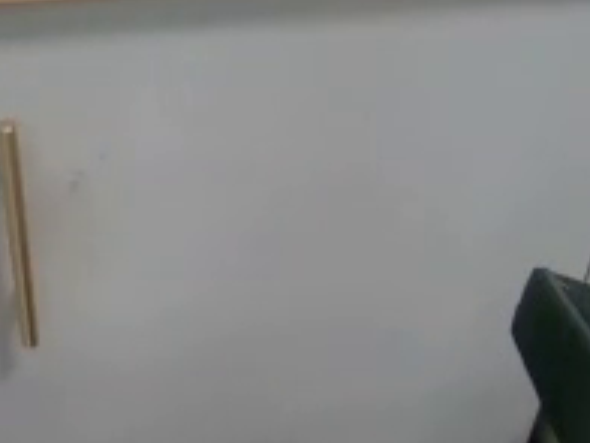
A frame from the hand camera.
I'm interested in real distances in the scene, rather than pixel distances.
Q: Determine the distance from the spot at [353, 215] to the spot at [85, 58].
A: 7.6 inches
Q: Estimate how far from the lens the spot at [136, 149] is.
A: 21.1 inches
Q: what is distance of the spot at [85, 58] to the camera
A: 19.6 inches
Q: What's the range from the camera to the spot at [142, 305]?
A: 23.6 inches
Q: What's the camera's distance to the spot at [501, 170]?
A: 24.4 inches
Q: Estimate how far from the lens the spot at [275, 378] is.
A: 26.2 inches
Q: For this image, determine the depth of the spot at [353, 215].
A: 23.9 inches
Q: The spot at [431, 109] is how far from the camera?
A: 22.9 inches
